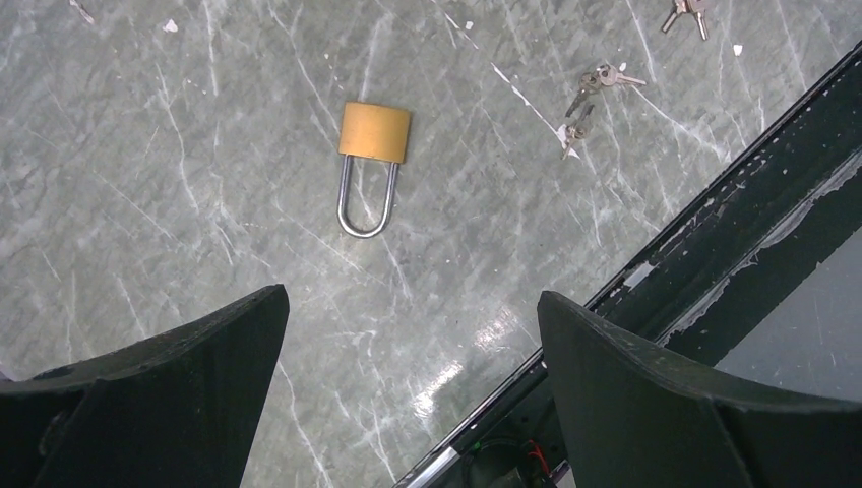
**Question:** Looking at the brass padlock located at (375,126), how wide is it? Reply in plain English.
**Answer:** 4.8 centimetres wide.

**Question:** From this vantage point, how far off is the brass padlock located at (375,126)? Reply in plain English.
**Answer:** It's about 37.1 centimetres away.

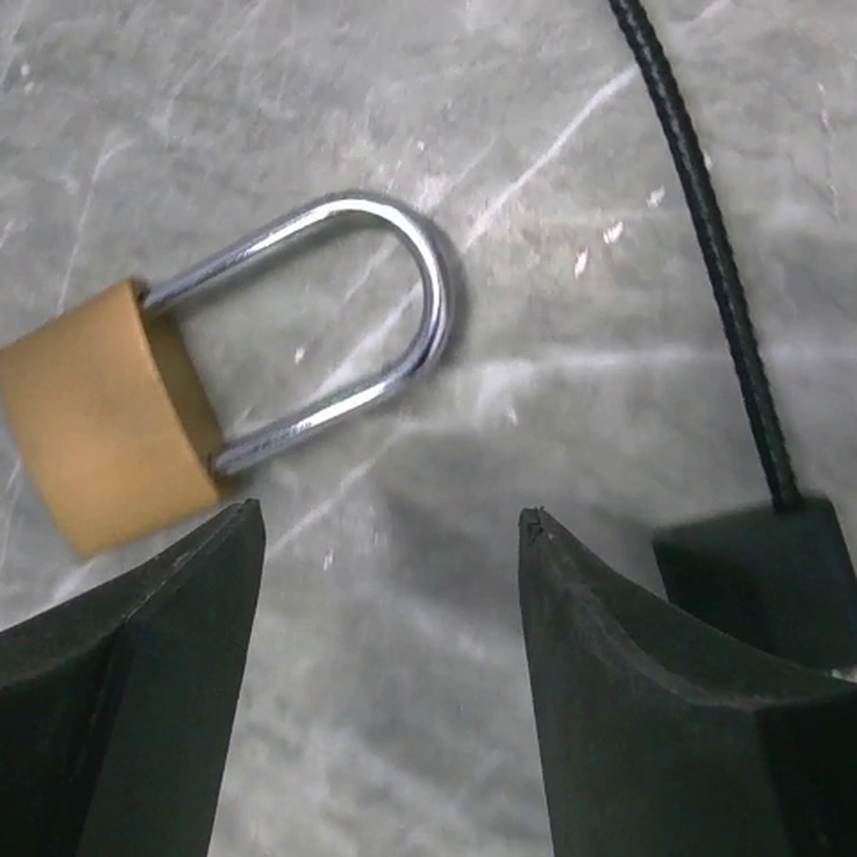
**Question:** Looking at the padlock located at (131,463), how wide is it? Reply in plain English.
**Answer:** 4.6 centimetres wide.

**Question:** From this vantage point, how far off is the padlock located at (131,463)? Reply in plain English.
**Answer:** It's about 17.9 centimetres away.

